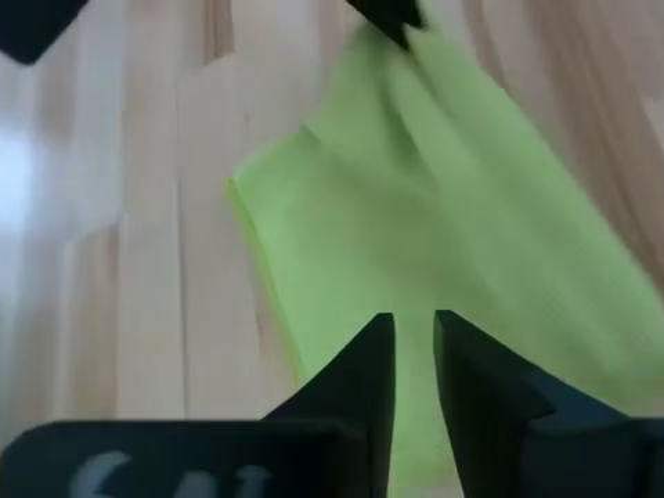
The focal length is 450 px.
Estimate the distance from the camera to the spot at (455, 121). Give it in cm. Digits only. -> 18
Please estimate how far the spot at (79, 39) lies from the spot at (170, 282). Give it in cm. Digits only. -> 22
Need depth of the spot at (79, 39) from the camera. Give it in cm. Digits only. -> 34
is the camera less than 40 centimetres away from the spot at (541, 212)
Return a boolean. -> True
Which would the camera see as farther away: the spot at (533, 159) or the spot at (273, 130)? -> spot at (273, 130)
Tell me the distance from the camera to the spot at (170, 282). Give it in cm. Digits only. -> 24
